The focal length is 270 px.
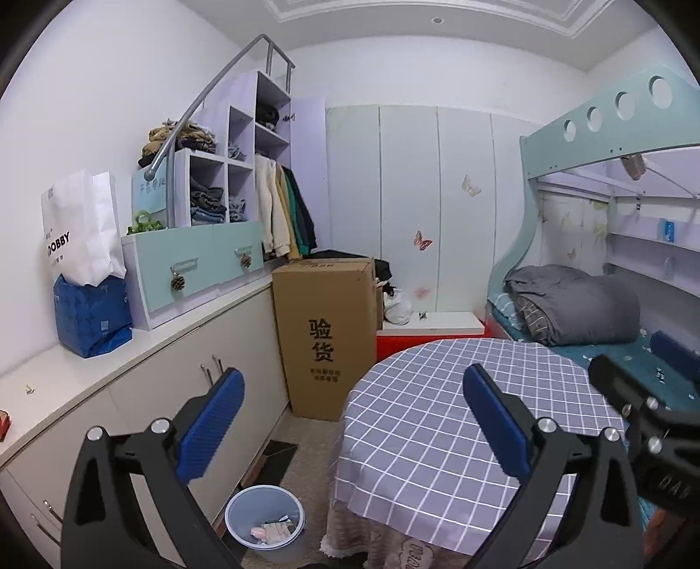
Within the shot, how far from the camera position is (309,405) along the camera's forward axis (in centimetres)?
135.3

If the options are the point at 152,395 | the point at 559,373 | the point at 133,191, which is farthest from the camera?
the point at 133,191

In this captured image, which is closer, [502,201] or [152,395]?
[152,395]

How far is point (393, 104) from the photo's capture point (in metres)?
1.51

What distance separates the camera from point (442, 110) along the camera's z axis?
1.47m

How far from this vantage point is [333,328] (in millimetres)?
1207

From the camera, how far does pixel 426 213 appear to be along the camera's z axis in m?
1.68

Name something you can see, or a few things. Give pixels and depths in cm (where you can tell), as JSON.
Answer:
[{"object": "white paper bag", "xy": [83, 232]}, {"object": "grey duvet", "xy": [569, 307], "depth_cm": 104.7}, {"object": "checked tablecloth", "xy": [438, 420], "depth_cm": 40.2}, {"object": "tall cardboard box", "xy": [326, 333], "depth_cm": 122.0}, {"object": "pale blue bin", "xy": [236, 510], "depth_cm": 58.7}, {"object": "cupboards", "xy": [153, 394], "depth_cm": 52.4}]

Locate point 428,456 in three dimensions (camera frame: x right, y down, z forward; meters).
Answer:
(0.111, 0.237, 0.325)

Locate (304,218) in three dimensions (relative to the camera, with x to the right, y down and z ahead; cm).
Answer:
(-27.3, -42.7, 149.8)

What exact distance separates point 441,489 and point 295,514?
70.9 cm

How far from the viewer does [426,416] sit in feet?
1.36

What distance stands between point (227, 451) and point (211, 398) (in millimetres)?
1010

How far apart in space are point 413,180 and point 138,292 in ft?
5.36

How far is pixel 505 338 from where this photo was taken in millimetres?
1390

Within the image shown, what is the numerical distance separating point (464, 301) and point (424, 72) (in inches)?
67.17

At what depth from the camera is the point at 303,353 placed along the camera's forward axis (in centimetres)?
127.1

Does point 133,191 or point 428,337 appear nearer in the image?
point 133,191
